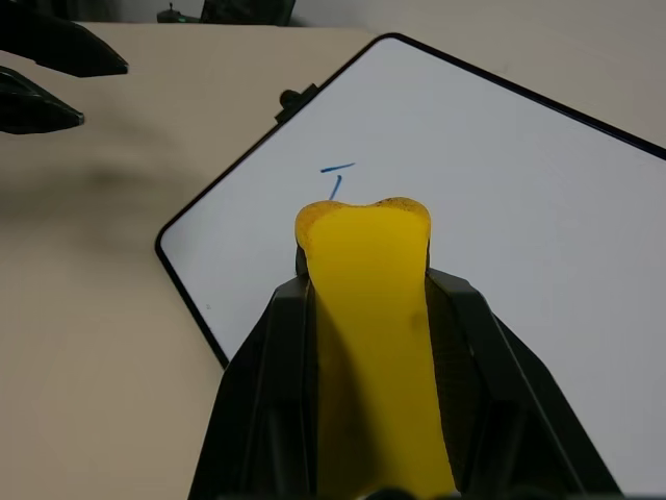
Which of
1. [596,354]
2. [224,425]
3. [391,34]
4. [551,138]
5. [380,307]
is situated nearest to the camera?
[224,425]

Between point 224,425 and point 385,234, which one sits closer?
point 224,425

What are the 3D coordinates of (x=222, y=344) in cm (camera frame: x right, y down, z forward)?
(-5.2, 4.7, 20.1)

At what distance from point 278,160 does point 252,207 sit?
0.109ft

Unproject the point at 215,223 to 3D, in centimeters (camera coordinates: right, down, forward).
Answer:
(-6.5, -1.5, 24.0)

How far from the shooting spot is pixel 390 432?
3.31 inches

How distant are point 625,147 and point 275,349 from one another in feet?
0.617

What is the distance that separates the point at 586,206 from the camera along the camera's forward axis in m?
0.173

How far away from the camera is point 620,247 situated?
0.162 metres

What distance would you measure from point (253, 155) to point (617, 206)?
19.1 centimetres

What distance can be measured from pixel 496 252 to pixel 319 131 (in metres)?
0.124

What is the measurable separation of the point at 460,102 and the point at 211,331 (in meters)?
0.177

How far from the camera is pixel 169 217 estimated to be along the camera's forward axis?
0.283 m

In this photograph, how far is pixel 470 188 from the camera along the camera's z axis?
194mm

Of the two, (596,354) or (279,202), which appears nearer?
(596,354)

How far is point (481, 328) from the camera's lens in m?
0.073

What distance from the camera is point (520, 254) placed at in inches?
6.82

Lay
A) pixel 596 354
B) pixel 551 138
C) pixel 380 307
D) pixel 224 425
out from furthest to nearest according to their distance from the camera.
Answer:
pixel 551 138 > pixel 596 354 > pixel 380 307 > pixel 224 425

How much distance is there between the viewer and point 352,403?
8.6 cm

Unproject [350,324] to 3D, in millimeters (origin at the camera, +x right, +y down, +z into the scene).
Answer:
(5, 17, 91)

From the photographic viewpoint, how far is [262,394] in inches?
2.47
